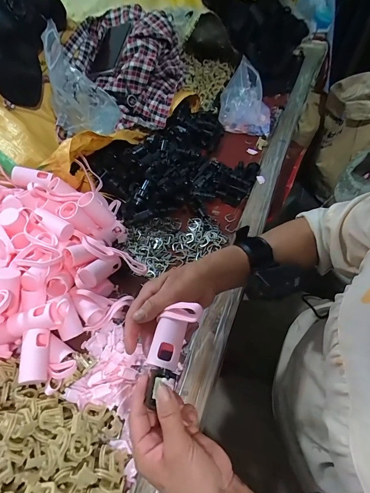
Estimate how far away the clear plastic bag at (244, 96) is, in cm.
70.1
